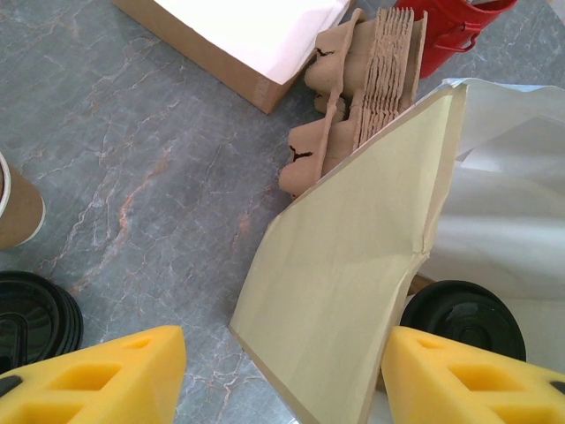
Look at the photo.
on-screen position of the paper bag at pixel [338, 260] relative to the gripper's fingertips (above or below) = above
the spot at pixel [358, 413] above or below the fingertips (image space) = below
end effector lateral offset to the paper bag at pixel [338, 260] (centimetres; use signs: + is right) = 2.1
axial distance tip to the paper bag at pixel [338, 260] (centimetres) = 4.3
